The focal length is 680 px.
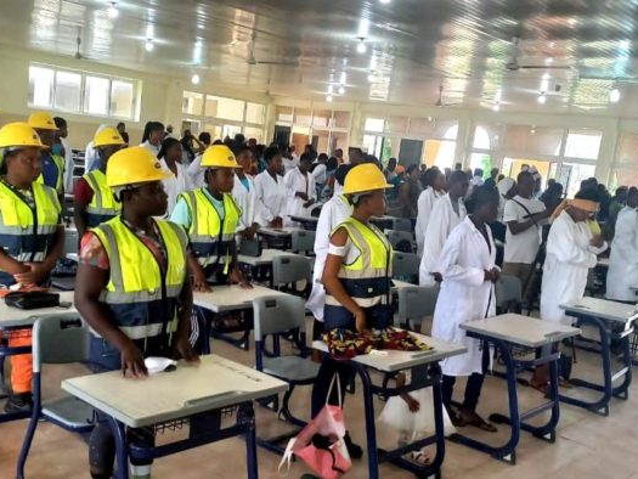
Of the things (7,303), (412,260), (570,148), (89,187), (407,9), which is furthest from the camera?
(570,148)

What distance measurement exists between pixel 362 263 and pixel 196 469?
52.7 inches

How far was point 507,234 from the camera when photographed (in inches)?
268

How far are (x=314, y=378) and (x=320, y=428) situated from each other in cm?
43

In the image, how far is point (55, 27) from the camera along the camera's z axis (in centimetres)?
1145

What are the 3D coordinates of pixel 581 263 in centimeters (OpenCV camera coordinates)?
(198, 18, 521)

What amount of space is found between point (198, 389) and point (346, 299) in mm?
1247

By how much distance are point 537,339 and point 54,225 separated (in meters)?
2.70

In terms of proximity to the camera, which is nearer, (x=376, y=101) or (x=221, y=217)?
(x=221, y=217)

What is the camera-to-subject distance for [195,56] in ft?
44.1

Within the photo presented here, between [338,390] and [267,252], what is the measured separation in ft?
7.72

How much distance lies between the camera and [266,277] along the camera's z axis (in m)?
5.96

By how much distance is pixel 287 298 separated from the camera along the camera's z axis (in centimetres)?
378

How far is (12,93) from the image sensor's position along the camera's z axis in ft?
51.5

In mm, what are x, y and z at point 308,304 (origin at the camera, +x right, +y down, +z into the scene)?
(-82, 478, 4982)

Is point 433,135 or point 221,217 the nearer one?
point 221,217

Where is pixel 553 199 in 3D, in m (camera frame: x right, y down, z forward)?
(2.67, -0.45, 7.85)

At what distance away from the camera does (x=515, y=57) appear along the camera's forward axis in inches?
375

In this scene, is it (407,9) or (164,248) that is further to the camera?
(407,9)

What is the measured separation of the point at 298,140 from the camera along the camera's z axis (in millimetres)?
23335

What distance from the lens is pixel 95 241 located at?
2397 millimetres

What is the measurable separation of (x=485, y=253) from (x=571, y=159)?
15008 millimetres

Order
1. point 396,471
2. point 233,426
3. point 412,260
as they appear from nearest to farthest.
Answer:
point 233,426 → point 396,471 → point 412,260
